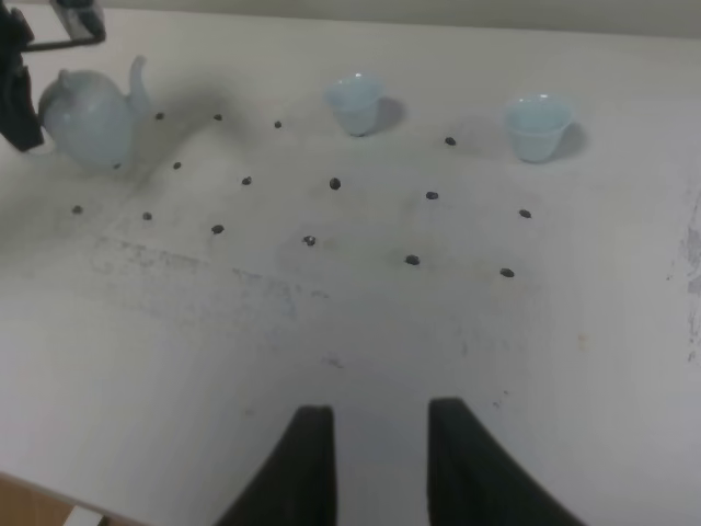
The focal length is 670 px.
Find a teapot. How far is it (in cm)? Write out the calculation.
Location: (93, 118)
Endpoints: (90, 71), (100, 168)
Span in the image = √((100 - 90)² + (168 - 71)²) = 98 px
True span ≈ 8.9 cm
Depth = focal length · true span / span in the image = 670 · 8.9 / 98 = 60.8 cm
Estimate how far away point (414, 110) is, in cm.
65.6
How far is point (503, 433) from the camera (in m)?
0.415
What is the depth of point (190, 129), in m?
0.677
